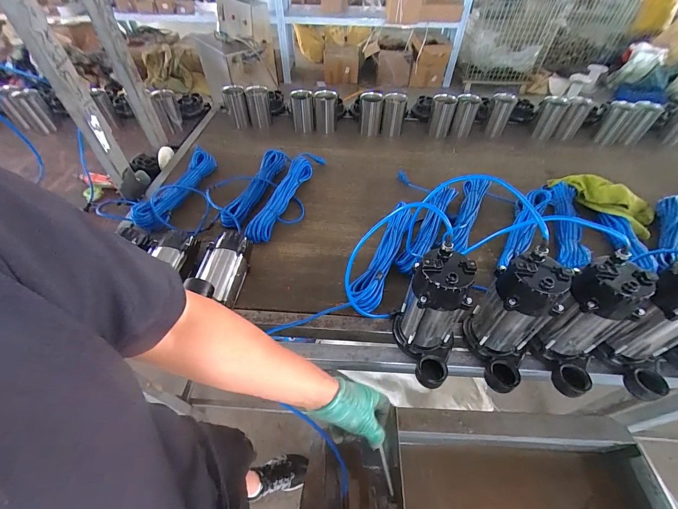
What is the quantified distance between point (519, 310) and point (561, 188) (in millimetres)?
678

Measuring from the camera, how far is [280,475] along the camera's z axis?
108.8 centimetres

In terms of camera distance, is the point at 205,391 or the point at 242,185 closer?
the point at 242,185

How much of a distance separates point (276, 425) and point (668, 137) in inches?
81.06

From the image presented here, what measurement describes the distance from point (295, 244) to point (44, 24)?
2.355 feet

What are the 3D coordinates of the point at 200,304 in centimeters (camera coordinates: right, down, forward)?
(-17.4, 6.2, 37.8)

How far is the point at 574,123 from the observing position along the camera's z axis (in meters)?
1.216

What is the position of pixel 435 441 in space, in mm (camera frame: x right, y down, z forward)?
(190, 369, 594)

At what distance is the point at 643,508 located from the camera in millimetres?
583

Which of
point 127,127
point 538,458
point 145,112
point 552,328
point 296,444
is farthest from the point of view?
point 127,127

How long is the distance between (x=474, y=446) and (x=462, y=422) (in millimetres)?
196

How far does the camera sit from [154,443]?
0.261m

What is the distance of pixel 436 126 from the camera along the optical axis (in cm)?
125.6

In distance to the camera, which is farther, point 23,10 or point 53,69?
point 53,69

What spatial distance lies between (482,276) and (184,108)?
4.885 feet

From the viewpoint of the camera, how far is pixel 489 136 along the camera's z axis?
1248 mm

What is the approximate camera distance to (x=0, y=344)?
16.9 cm

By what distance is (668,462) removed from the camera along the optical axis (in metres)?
1.222

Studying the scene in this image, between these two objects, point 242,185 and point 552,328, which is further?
point 242,185

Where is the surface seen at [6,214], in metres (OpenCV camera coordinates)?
(-0.206, -0.025, 0.186)

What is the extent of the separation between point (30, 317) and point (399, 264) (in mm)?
670

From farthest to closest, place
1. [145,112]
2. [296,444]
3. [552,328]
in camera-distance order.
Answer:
[296,444]
[145,112]
[552,328]

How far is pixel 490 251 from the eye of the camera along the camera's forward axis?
2.741 feet
